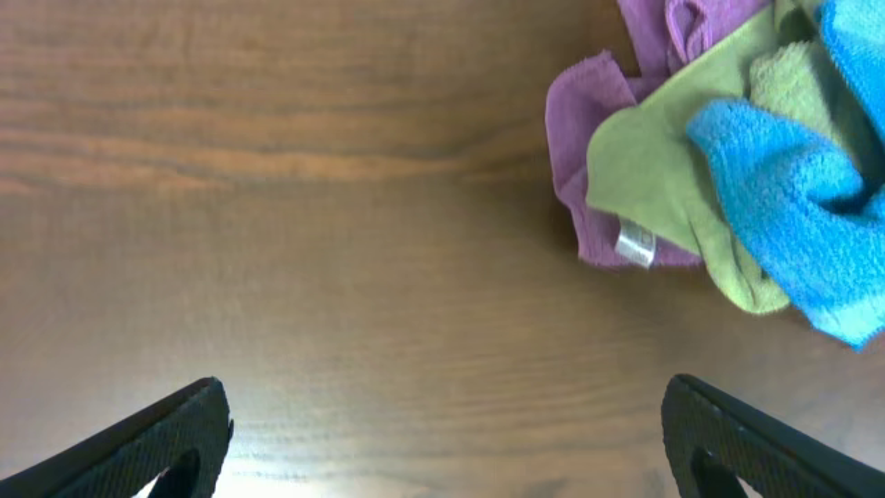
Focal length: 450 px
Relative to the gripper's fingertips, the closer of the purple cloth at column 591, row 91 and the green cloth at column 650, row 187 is the green cloth.
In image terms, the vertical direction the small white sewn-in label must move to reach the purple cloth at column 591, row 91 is up.
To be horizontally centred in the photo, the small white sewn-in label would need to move left.
